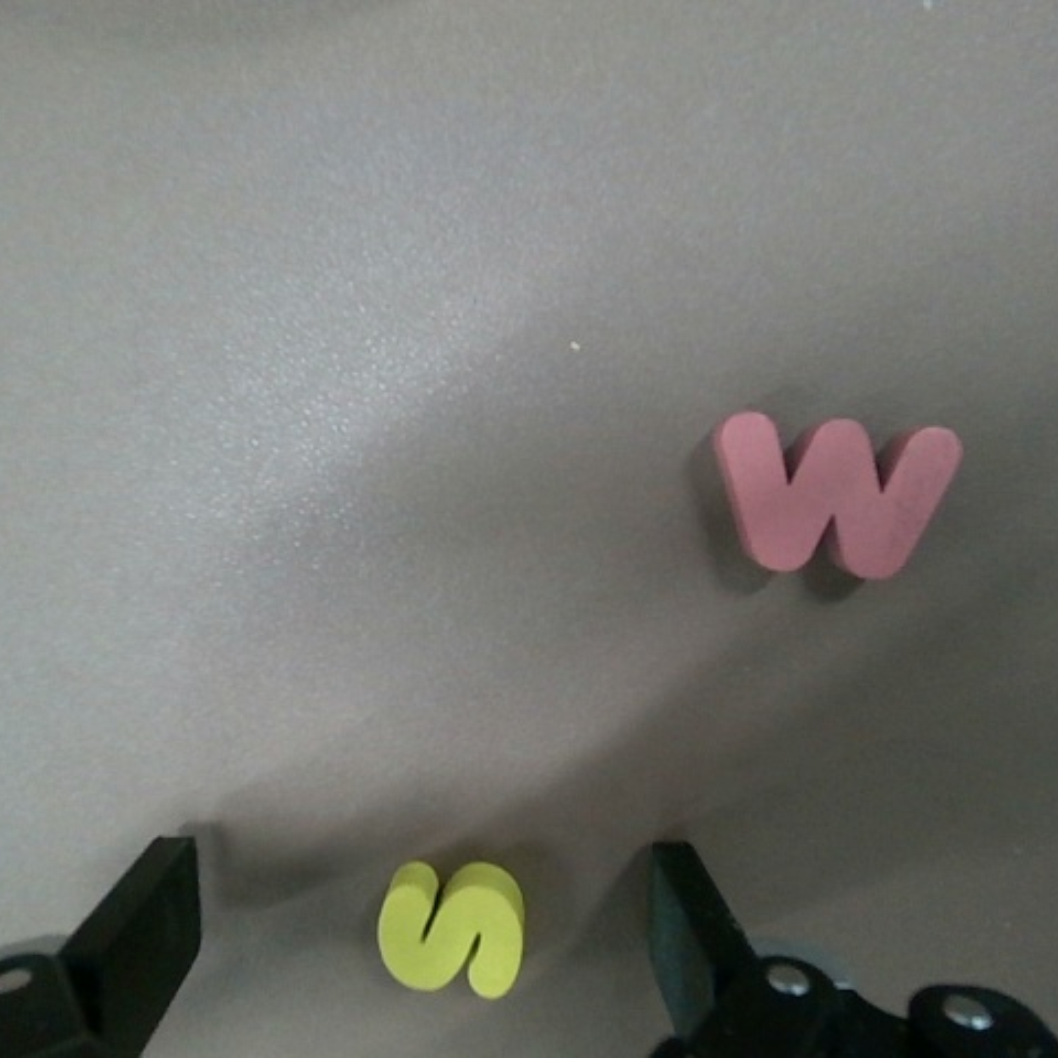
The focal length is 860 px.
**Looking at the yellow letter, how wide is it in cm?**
2.4 cm

